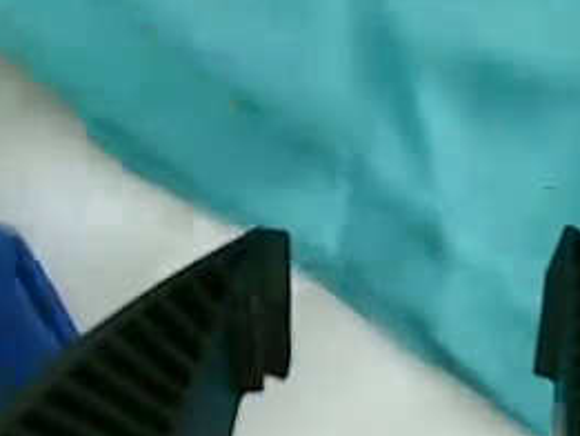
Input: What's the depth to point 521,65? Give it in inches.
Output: The camera sees point 521,65 at a depth of 5.7 in.
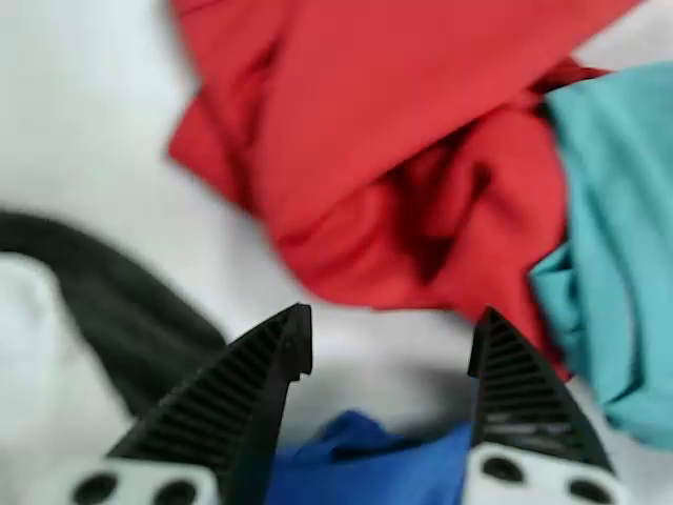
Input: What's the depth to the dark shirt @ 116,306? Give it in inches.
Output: The camera sees the dark shirt @ 116,306 at a depth of 8.2 in.
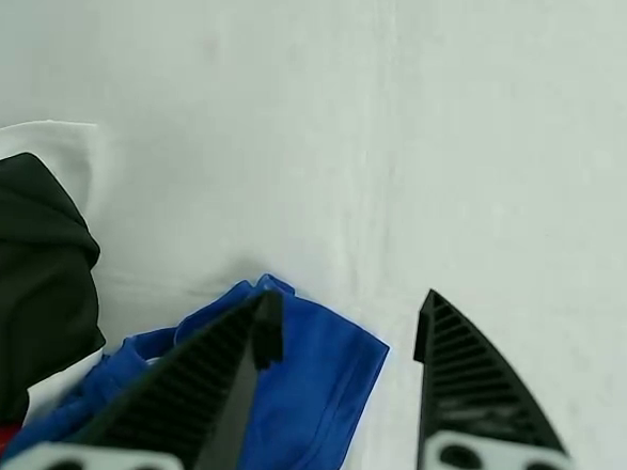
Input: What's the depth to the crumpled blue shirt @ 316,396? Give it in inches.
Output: The camera sees the crumpled blue shirt @ 316,396 at a depth of 10.7 in.
